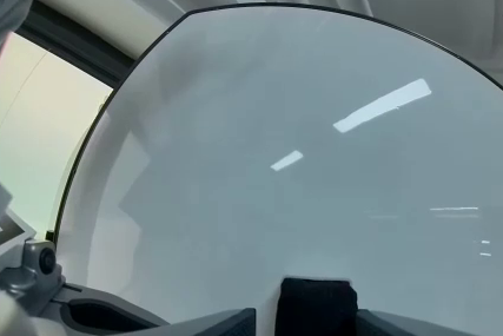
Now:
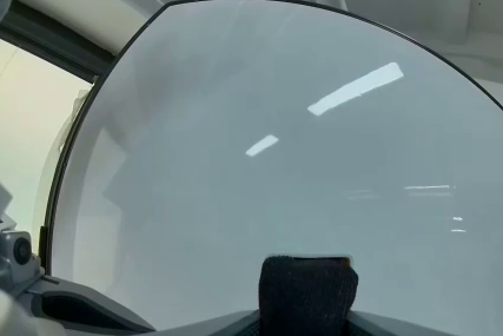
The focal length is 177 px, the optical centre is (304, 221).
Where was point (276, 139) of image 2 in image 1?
[300, 155]
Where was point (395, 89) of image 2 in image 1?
[423, 105]
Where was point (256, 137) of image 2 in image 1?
[279, 153]
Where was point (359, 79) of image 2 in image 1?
[388, 94]
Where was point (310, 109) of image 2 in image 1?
[335, 125]
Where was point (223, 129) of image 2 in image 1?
[238, 142]
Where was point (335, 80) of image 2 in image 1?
[362, 94]
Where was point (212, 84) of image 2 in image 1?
[231, 94]
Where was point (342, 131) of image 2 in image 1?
[370, 149]
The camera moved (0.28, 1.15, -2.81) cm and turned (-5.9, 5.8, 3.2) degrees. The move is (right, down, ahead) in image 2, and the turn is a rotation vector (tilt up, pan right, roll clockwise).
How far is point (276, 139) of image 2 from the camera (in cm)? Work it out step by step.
Match in image 1: (300, 155)
Lens distortion: small
With the camera's turn undone = (300, 155) rotated by (5.9, -5.8, -3.2) degrees = (277, 133)
Shift in y = 133 - 139 = -6 px, too small to triangulate
Depth by eye ≈ 20.6 cm
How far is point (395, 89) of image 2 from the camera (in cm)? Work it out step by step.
Match in image 1: (423, 105)
Lens distortion: too large to triangulate
Depth by eye ≈ 24.6 cm
